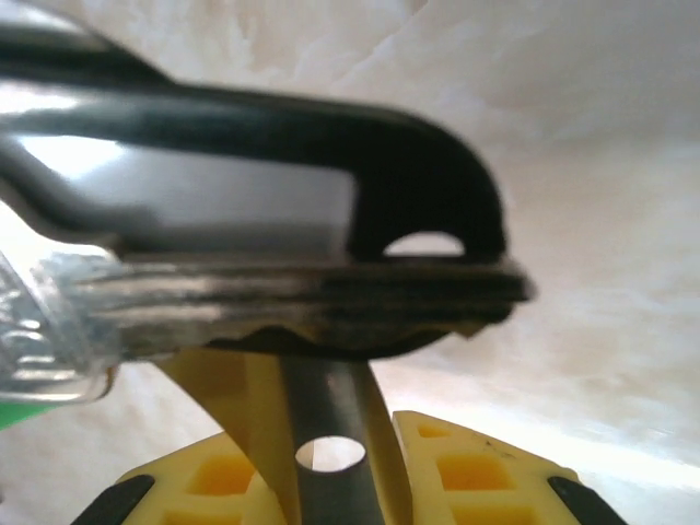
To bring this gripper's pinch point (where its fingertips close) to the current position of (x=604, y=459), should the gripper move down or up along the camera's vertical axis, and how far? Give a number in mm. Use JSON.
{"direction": "down", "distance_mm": 42}

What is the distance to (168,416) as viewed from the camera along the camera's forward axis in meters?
0.316

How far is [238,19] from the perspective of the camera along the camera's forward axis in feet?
0.739

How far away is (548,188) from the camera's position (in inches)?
6.53

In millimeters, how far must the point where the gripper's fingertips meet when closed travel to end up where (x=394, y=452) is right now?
26

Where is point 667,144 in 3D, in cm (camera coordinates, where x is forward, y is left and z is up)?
(14.5, -10.8, 4.2)

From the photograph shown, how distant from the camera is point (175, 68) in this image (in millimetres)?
254

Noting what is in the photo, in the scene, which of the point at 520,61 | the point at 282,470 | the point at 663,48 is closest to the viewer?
the point at 282,470

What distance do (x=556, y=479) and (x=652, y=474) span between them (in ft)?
0.469

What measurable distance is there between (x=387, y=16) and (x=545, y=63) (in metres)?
0.071

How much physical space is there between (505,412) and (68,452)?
42.0 centimetres

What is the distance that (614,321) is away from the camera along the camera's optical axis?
0.532ft

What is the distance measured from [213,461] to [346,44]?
0.187m

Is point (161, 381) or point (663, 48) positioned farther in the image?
point (161, 381)

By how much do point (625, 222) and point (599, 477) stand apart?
4.09 inches

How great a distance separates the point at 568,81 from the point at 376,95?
0.078 metres

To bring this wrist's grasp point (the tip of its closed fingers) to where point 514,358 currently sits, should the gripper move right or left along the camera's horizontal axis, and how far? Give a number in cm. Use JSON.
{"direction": "right", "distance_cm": 7.0}

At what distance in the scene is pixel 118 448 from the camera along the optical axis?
36.1cm

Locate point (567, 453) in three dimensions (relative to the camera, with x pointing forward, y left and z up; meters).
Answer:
(0.178, -0.091, -0.078)

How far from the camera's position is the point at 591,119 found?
0.155 m

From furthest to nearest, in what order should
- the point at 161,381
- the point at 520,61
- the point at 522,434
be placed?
1. the point at 161,381
2. the point at 522,434
3. the point at 520,61

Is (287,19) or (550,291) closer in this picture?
(550,291)

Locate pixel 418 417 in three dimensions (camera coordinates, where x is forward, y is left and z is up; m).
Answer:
(0.084, -0.013, -0.029)

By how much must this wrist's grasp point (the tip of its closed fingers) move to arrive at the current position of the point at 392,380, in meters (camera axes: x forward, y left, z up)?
(0.122, -0.020, -0.021)

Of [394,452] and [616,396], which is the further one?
[616,396]

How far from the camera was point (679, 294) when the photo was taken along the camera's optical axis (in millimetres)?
150

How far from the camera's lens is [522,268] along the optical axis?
0.176 meters
